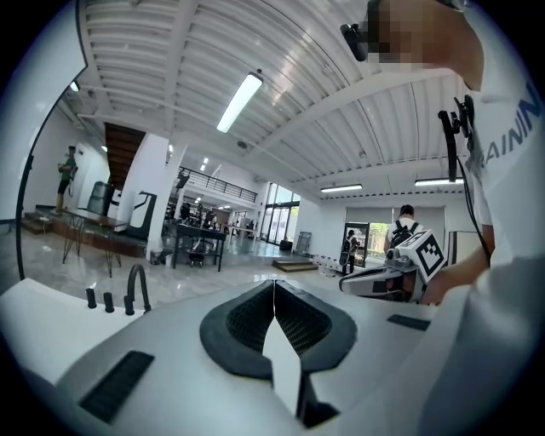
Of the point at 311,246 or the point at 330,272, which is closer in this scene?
the point at 330,272

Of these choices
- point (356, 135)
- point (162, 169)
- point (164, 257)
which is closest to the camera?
point (356, 135)

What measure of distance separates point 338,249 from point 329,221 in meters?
1.240

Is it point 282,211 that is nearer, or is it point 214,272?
point 214,272

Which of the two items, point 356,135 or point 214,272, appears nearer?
point 356,135

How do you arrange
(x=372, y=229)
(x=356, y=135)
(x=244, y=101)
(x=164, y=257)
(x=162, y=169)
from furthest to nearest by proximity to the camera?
(x=372, y=229) > (x=162, y=169) > (x=164, y=257) > (x=356, y=135) > (x=244, y=101)

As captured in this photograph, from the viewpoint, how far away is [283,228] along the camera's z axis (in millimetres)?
5708

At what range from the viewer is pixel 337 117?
1.563 m

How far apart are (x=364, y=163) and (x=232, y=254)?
3.957 meters

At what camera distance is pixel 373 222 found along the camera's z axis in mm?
4094

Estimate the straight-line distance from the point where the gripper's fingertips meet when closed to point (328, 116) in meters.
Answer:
2.346

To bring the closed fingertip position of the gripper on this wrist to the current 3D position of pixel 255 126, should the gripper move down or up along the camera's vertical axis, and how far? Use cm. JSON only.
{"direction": "up", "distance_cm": 178.4}

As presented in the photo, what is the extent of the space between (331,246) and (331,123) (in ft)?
14.711

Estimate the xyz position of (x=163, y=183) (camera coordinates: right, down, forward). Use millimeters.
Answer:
(-2359, -723, 2188)

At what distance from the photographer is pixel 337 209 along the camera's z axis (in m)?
5.096

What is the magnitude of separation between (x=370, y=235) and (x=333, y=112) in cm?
432.7

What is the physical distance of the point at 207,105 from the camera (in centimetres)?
164.8

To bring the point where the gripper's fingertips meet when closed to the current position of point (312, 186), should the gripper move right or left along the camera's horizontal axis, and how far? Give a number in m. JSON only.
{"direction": "right", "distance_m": 1.330}

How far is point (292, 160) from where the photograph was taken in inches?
124.00

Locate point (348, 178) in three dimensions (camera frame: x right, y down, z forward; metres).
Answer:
(2.101, -1.125, 3.330)

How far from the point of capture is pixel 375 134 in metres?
1.622

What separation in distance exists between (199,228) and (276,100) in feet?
8.654

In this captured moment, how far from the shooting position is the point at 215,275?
2385mm

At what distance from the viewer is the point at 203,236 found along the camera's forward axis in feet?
7.991

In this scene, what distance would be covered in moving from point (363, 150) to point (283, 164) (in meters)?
2.011

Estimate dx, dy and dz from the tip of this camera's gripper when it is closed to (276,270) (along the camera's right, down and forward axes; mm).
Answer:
(21, 1556, 3643)

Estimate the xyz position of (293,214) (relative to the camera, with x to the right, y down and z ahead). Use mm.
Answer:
(809, -152, 5745)
